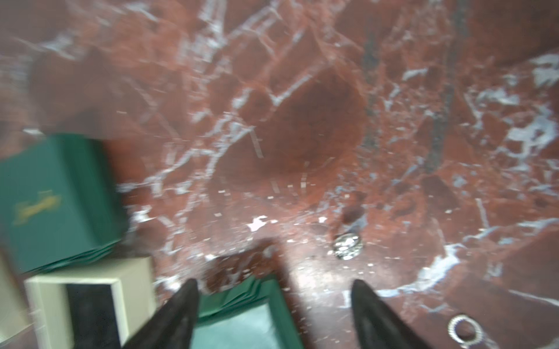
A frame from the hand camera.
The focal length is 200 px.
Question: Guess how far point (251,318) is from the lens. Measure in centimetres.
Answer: 12.7 centimetres

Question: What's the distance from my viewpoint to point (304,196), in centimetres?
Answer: 15.2 centimetres

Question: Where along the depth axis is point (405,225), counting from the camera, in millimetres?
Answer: 141 millimetres

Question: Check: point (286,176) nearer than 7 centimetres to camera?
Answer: no

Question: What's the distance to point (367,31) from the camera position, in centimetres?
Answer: 13.4 centimetres

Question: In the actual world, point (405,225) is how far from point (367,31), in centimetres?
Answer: 12.9 centimetres

